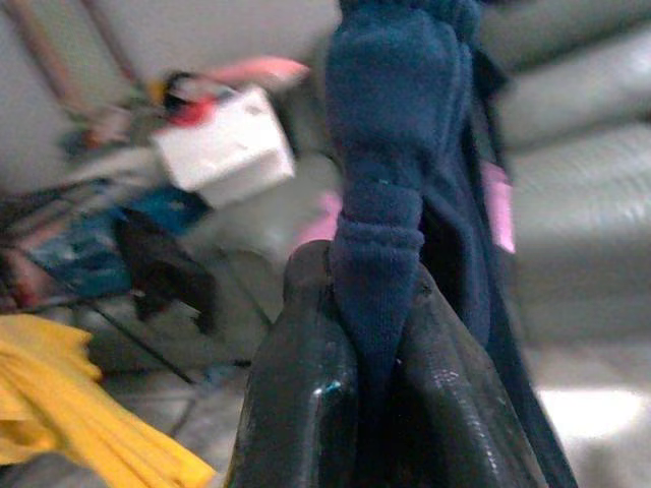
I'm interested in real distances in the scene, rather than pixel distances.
Going straight from the spot at pixel (68, 431) to the spot at pixel (397, 311) covers 83.4 cm.
A straight line from the spot at pixel (316, 286) to the spot at pixel (333, 298) would be 0.4 cm long.
The z-distance from the camera to the spot at pixel (333, 298) is 6.7 cm.
